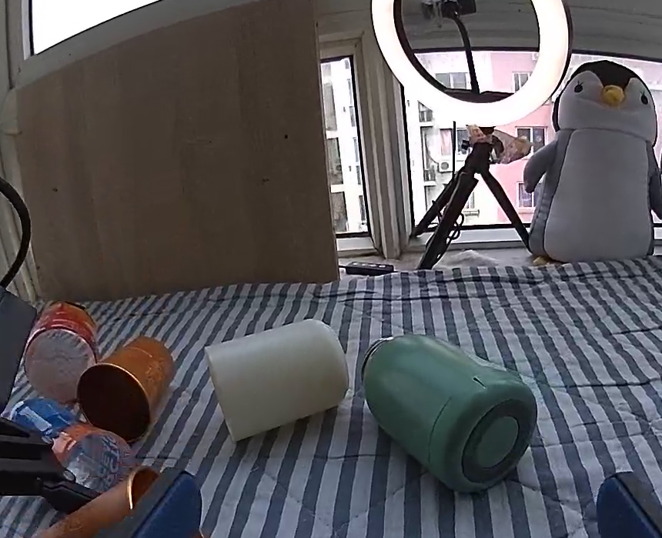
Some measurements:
How far is pixel (649, 536) away from pixel (130, 377) (inches)?
Answer: 14.2
If I'm looking through this camera, how far away is pixel (82, 188) (inches)?
Answer: 27.4
Pixel (282, 187) or pixel (649, 536): which one is farther away from the camera?
Answer: pixel (282, 187)
Are the camera and pixel (130, 377) separated by more than 6 inches? Yes or no?
Answer: Yes
Need depth of pixel (392, 305) from the camera. (in inches)
Answer: 20.8
Next, the distance between pixel (366, 299) and pixel (282, 187). (in inches)
Answer: 7.9
Compute the depth of pixel (366, 299) in camera coordinates. (in inches)
Answer: 21.7
Find the depth of pixel (285, 7). (in inches)
Answer: 22.8
